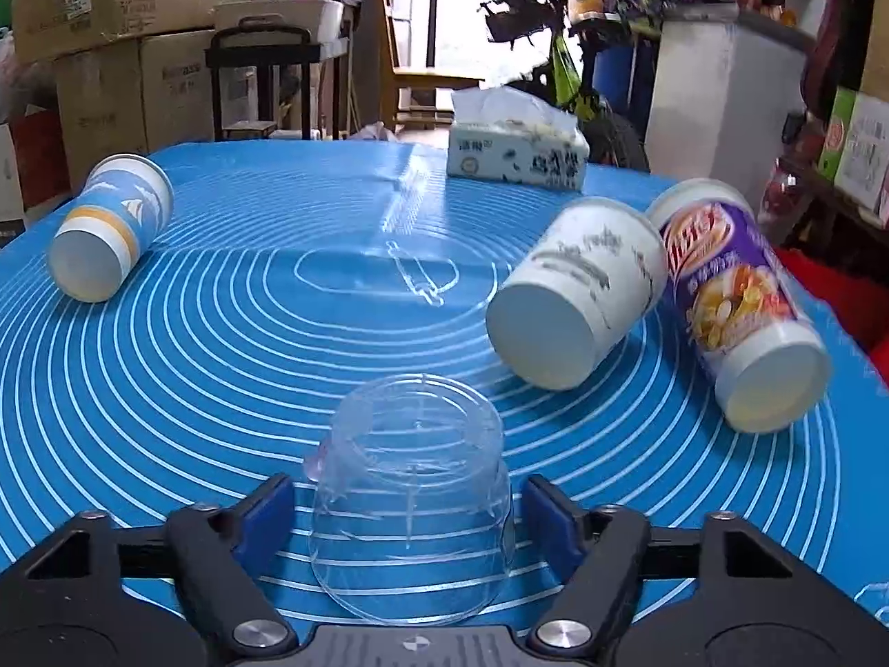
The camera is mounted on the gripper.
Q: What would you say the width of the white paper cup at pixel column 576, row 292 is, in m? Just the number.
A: 0.051
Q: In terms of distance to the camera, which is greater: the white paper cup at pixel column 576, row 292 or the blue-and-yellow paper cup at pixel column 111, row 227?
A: blue-and-yellow paper cup
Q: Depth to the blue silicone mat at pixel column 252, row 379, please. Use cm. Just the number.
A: 20.3
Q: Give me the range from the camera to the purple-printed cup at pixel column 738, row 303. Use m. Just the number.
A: 0.179
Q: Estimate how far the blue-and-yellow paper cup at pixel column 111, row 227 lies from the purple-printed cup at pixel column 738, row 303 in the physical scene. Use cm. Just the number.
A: 30.0
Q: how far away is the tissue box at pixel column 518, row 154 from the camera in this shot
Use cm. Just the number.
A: 42.1
